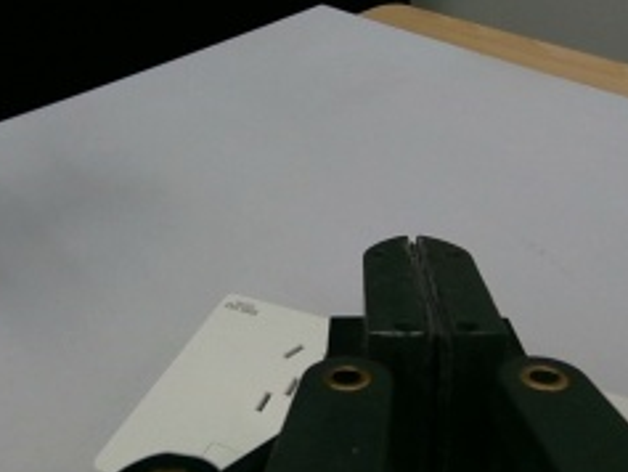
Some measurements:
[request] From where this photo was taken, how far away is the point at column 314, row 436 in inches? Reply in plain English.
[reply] The point at column 314, row 436 has a depth from the camera of 2.4 inches.
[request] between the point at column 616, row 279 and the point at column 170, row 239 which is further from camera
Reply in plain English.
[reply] Of the point at column 616, row 279 and the point at column 170, row 239, the camera is farther from the point at column 170, row 239.
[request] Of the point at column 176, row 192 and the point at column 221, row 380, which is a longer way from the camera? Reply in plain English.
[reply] Given the point at column 176, row 192 and the point at column 221, row 380, the farther one from the lens is the point at column 176, row 192.
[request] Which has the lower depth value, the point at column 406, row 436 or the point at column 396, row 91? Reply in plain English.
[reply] Of the point at column 406, row 436 and the point at column 396, row 91, the shallower in depth is the point at column 406, row 436.
